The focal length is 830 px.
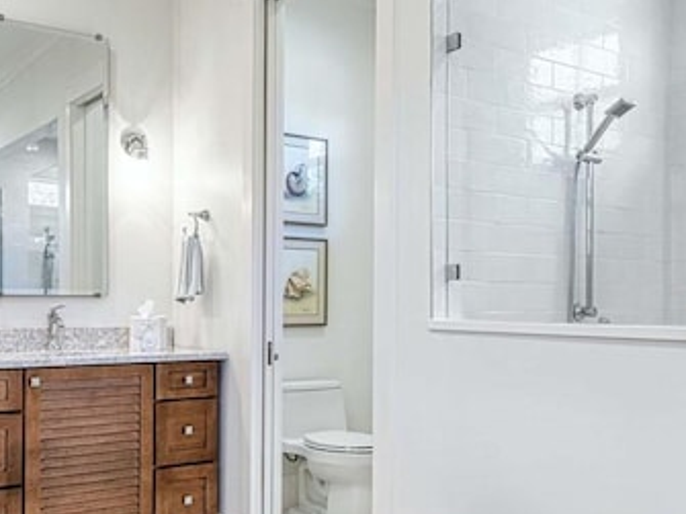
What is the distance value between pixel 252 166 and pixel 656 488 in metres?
1.97

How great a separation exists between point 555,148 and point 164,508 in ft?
6.45

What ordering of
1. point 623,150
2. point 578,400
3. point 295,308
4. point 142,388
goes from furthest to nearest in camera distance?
point 295,308
point 142,388
point 623,150
point 578,400

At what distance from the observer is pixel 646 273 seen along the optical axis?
7.30 feet

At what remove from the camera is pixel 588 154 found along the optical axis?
8.06 feet

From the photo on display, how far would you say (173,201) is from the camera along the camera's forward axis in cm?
380

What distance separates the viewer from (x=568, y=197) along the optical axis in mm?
2474

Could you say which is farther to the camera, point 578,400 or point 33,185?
point 33,185

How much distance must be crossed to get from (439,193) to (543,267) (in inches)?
14.6

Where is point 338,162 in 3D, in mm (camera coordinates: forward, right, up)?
(4359, -24, 487)

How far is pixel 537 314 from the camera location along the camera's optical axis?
2.36 m

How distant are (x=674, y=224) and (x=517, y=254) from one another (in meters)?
0.45

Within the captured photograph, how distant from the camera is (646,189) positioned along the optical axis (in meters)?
2.38

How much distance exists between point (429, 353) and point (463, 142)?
0.64 metres

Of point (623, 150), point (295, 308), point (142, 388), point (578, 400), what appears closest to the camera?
point (578, 400)

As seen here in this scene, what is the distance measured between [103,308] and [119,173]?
598 millimetres

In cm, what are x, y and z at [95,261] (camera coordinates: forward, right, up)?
(357, -107, -2)

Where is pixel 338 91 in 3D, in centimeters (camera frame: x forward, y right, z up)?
(439, -2, 86)

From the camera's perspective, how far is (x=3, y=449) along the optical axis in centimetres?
280

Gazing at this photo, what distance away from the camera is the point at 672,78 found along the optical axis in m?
2.36

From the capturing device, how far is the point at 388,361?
102 inches

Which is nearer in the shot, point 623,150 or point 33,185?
point 623,150

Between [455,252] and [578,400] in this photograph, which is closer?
[578,400]
